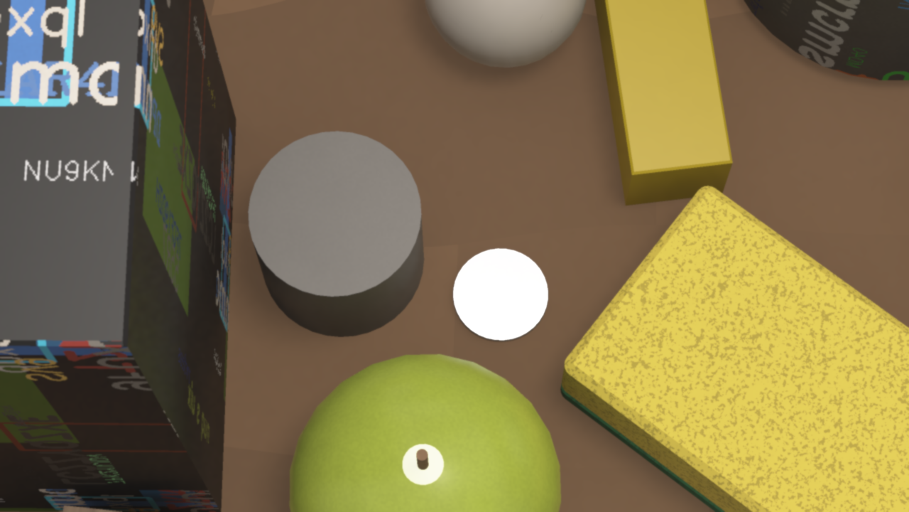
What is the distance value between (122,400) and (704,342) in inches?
5.98

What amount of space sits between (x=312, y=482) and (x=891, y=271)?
15.6 centimetres

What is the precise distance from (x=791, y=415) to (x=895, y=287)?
56 mm

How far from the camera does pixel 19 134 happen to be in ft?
1.335

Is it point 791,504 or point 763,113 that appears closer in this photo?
point 791,504

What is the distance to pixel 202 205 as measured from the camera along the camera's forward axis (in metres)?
0.505

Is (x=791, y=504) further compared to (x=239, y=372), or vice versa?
(x=239, y=372)

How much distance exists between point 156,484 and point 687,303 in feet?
0.415

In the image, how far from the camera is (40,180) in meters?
0.404

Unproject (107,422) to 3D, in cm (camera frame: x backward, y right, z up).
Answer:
(-45.4, -6.7, -3.2)

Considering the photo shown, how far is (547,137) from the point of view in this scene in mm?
574

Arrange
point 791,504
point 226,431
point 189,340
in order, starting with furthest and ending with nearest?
point 226,431, point 791,504, point 189,340

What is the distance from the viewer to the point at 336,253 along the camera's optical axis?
20.78 inches

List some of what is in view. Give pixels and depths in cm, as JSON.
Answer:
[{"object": "cylinder", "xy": [338, 233], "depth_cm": 52.9}]

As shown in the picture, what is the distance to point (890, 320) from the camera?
532 millimetres

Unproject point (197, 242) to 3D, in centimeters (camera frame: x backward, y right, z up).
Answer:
(-49.5, -5.5, 0.3)

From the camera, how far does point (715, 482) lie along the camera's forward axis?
52.3 centimetres

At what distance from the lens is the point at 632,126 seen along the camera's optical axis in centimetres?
54.8
